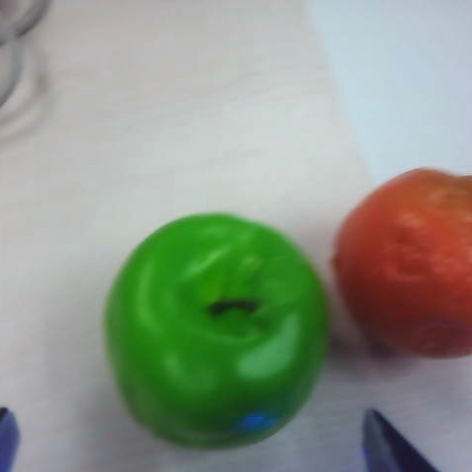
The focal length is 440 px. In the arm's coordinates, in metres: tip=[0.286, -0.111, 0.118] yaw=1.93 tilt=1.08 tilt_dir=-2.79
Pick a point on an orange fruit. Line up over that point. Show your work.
Orange fruit: pixel (435, 260)
Where the gripper would land: (192, 446)
Offset right in the image ≈ 0.078 m
Offset up in the image ≈ 0.058 m
Image right, in the arm's axes = (cos(yaw), sin(yaw)) = (cos(1.93), sin(1.93)) = (-0.352, 0.936)
Image up, in the arm's axes = (-sin(yaw), cos(yaw)) = (-0.936, -0.352)
Move = offset right * image right + offset up * image up = 0.078 * (-0.352, 0.936) + 0.058 * (-0.936, -0.352) = (-0.082, 0.053) m
New position = tip + move = (0.286, -0.111) + (-0.082, 0.053) = (0.204, -0.058) m
Length of the move = sqrt((-0.082)^2 + 0.053^2) = 0.098 m
Lined up before moving (within 0.02 m)? 0.098 >= 0.02, so no
